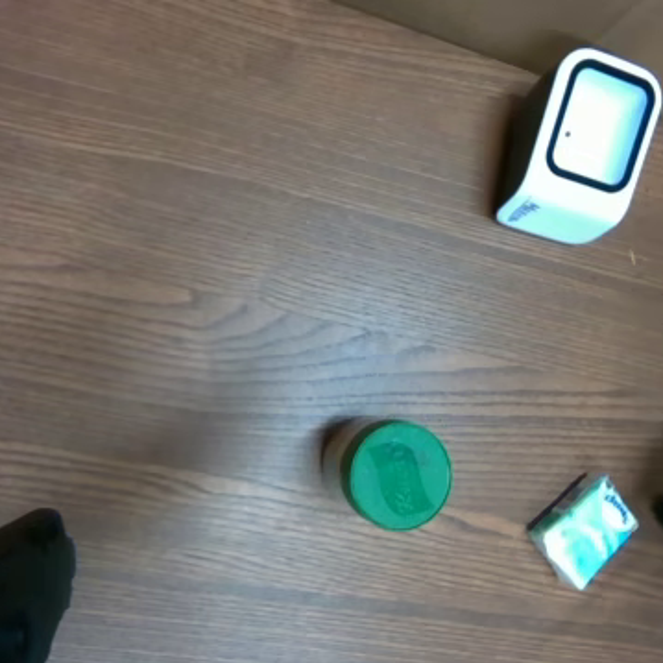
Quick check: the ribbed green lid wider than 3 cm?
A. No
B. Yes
B

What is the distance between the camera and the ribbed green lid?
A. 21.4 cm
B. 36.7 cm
B

